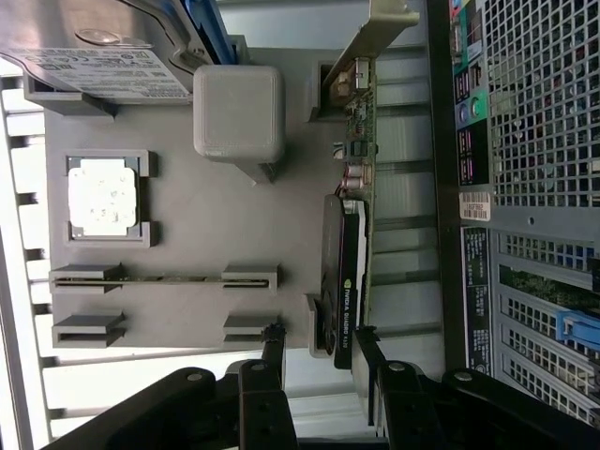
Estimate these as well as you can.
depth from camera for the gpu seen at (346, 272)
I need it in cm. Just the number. 18.5
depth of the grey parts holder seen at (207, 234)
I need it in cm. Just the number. 25.7
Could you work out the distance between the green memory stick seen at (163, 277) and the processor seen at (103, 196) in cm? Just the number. 6.6
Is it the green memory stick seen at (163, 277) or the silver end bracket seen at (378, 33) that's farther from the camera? green memory stick
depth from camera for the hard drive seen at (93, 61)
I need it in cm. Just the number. 16.6
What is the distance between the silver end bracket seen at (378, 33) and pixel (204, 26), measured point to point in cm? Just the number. 6.9
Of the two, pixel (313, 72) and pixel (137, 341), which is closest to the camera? pixel (313, 72)
